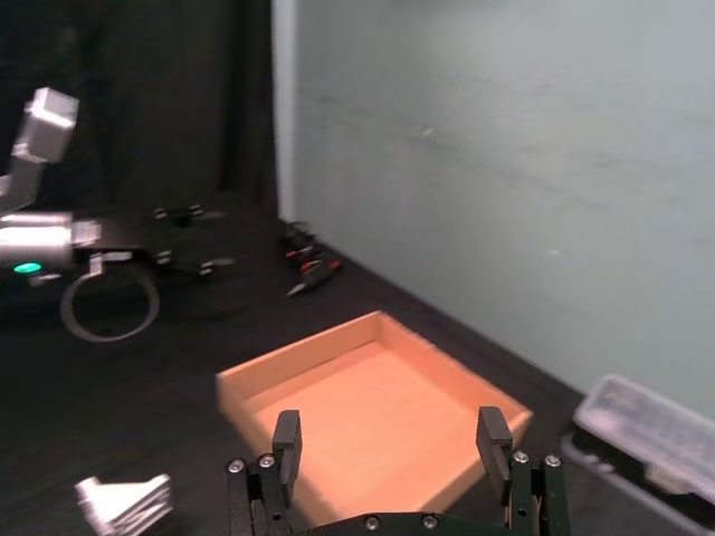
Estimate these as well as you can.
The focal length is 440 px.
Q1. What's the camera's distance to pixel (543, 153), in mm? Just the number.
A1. 732

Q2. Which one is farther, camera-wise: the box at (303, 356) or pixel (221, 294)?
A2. pixel (221, 294)

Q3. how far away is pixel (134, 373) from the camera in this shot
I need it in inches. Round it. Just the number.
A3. 17

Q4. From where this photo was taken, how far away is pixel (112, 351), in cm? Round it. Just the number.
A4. 46

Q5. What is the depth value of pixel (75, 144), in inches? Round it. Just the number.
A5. 32

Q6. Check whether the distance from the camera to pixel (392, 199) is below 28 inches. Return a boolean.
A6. false

